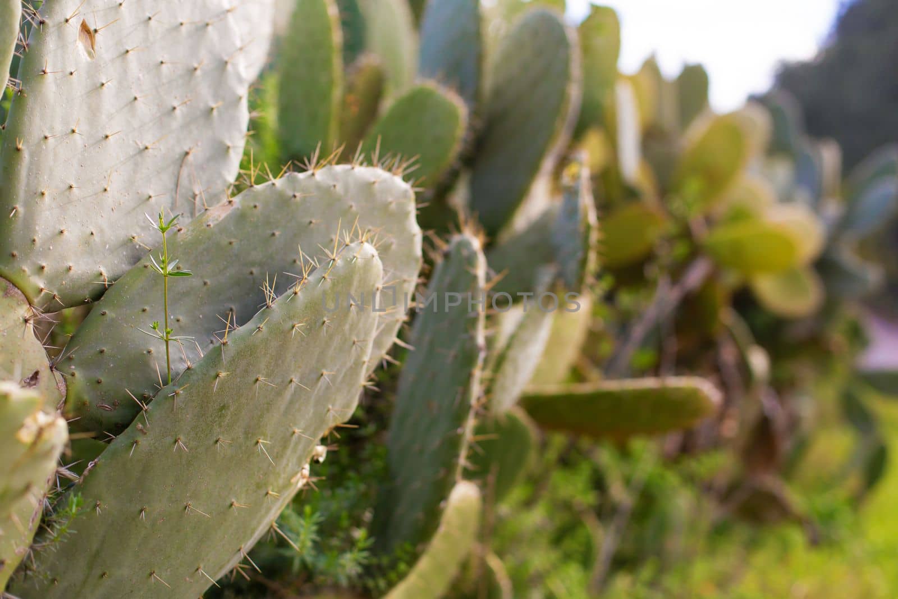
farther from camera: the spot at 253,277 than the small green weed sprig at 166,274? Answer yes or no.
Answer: Yes.
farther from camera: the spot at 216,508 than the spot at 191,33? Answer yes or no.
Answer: No.
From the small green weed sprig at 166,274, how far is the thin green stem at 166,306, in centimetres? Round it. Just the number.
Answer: 3
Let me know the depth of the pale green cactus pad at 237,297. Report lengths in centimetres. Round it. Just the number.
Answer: 74
